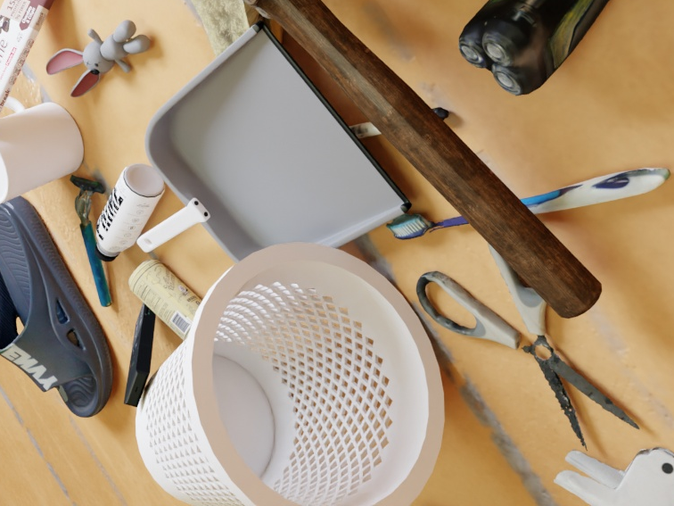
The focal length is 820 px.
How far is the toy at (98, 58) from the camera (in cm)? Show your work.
Endpoints: (47, 73), (135, 28)
Actual size ≈ 8.6 cm
Size in pixels = √((135 − 47)² + (73 − 28)²) = 99 px
Depth = focal length × actual size ÷ size in pixels = 820 × 8.6 ÷ 99 = 71.2 cm
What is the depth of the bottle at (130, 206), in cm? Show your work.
Endpoints: (151, 166), (102, 259)
Actual size ≈ 9.7 cm
Size in pixels = √((151 − 102)² + (259 − 166)²) = 105 px
Depth = focal length × actual size ÷ size in pixels = 820 × 9.7 ÷ 105 = 75.8 cm
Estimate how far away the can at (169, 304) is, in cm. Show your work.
Endpoints: (134, 269), (192, 323)
Actual size ≈ 7.3 cm
Size in pixels = √((192 − 134)² + (323 − 269)²) = 79 px
Depth = focal length × actual size ÷ size in pixels = 820 × 7.3 ÷ 79 = 75.8 cm
